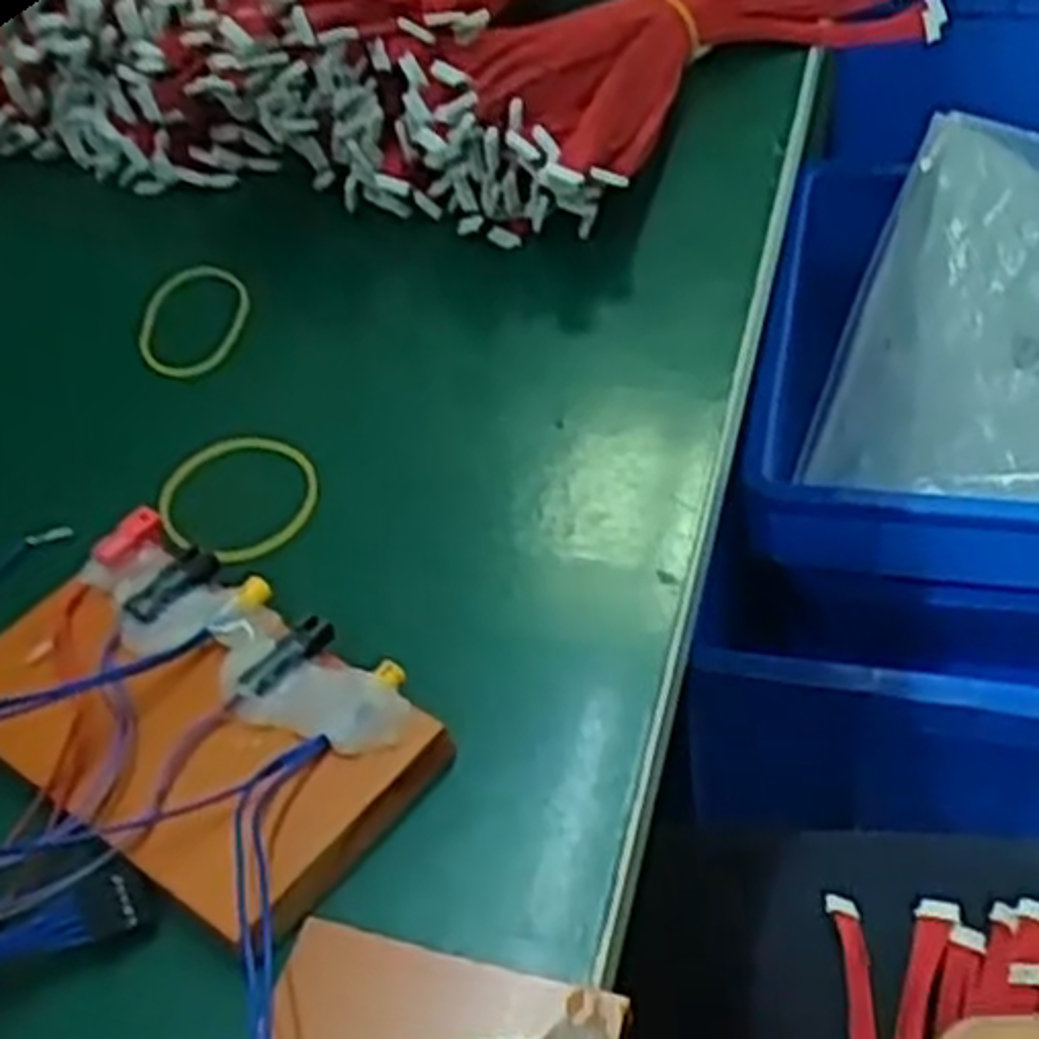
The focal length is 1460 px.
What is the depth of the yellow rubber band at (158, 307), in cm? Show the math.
Endpoints: (195, 265), (195, 378)
True size ≈ 3.8 cm
Size in the image = 378 − 265 = 113 px
Distance = focal length × true size / size in the image = 1460 × 3.8 / 113 = 49.1 cm
